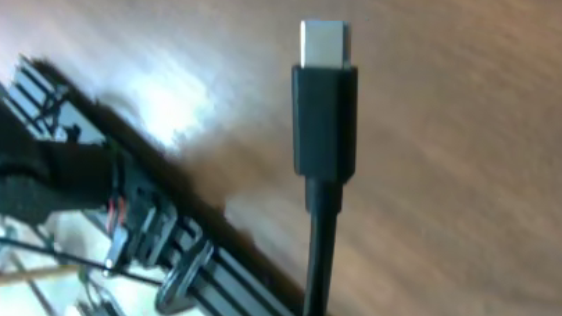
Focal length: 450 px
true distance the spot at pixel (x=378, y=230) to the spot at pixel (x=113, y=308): 1643 millimeters
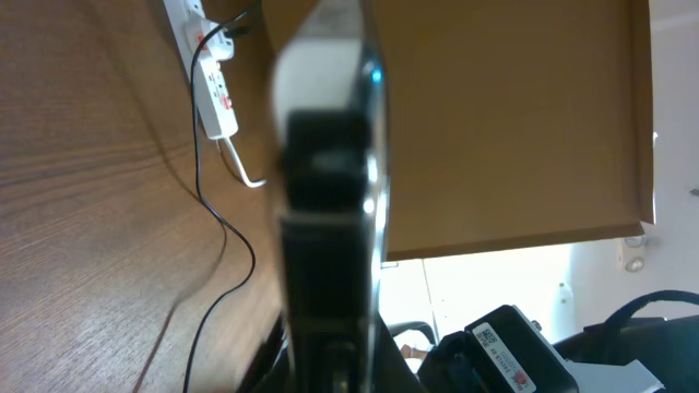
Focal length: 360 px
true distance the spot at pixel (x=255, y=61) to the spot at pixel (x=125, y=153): 447 millimeters
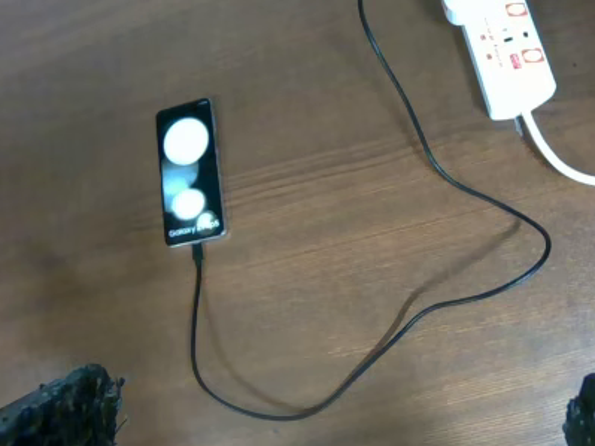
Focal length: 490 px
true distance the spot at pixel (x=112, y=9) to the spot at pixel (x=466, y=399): 633 millimeters
